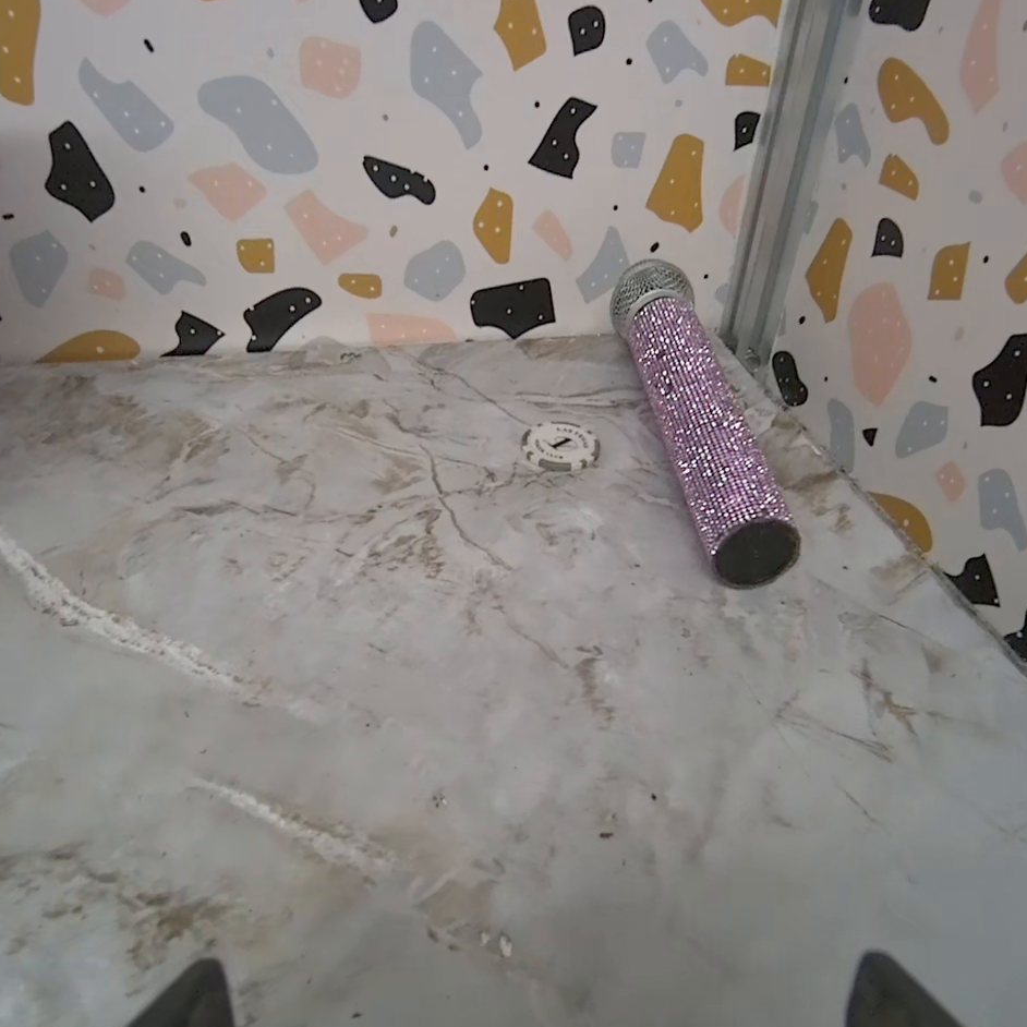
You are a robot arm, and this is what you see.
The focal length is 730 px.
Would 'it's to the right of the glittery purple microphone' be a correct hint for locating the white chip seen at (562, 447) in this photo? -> No
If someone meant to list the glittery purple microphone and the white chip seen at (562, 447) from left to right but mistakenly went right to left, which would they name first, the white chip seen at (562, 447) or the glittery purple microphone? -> The glittery purple microphone
